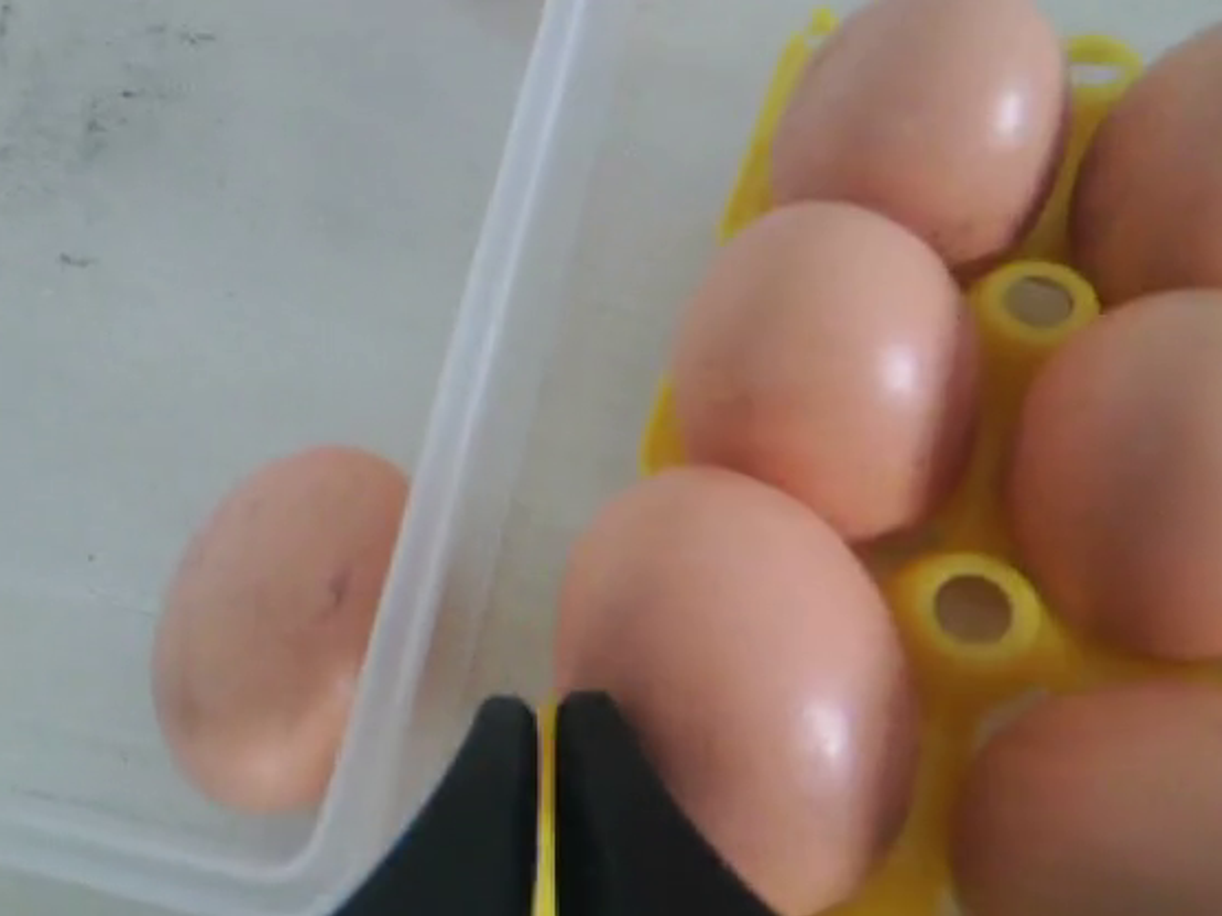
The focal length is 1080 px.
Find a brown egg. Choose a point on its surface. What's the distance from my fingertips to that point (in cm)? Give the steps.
Where the fingertips would meet: pixel (553, 770), depth ≈ 12.0 cm
Brown egg: pixel (721, 611), depth ≈ 11.9 cm
Forward = object depth − fingertip depth = 11.9 − 12.0 = -0.1 cm
Right of the fingertips ≈ 1.8 cm
Down from the fingertips ≈ -1.8 cm
Distance = √(forward² + right² + down²) = √((-0.1)² + 1.8² + (-1.8)²) = 2.5 cm
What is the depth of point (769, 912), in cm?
7.8
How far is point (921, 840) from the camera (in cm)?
13.0
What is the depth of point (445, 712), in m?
0.191
